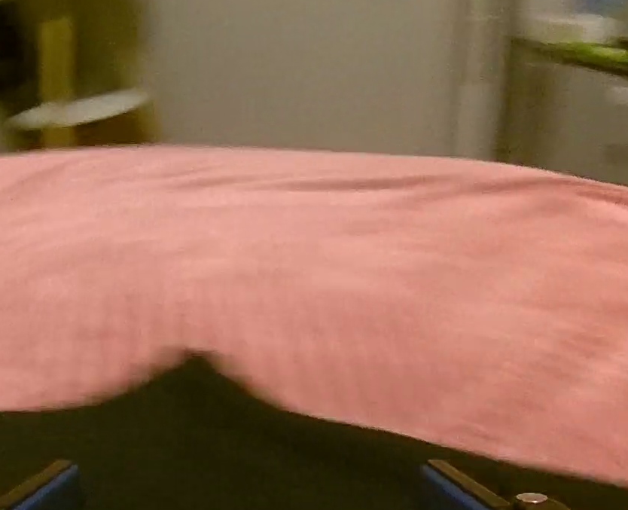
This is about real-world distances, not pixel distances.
- the spot at x=172, y=323 distance from the spot at x=217, y=330: 0.024 m.
- distance between the spot at x=370, y=486 and the spot at x=517, y=303: 0.158 m.
- depth excess of the spot at x=195, y=276 over the spot at x=217, y=330: 0.042 m.
- the spot at x=517, y=303 distance from lens: 0.296 m.
- farther from viewpoint the spot at x=503, y=138 vs the spot at x=370, y=486: The spot at x=503, y=138.
